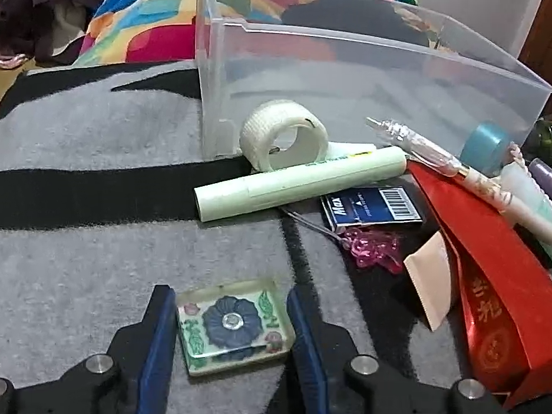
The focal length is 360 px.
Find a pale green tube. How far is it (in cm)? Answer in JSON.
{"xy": [241, 195], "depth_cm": 15.5}
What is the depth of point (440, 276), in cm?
12.9
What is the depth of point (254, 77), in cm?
16.4
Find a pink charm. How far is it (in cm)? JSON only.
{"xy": [372, 246], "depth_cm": 14.9}
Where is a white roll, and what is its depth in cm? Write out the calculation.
Location: (280, 116)
Edges: (276, 100), (289, 166)
Span in the image = sqrt((289 - 276)^2 + (166 - 100)^2) = 67 px
True span: about 3.2 cm
Distance from the camera = focal length * true span / span in the image = 360 * 3.2 / 67 = 17.2 cm
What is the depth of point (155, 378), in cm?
7.8
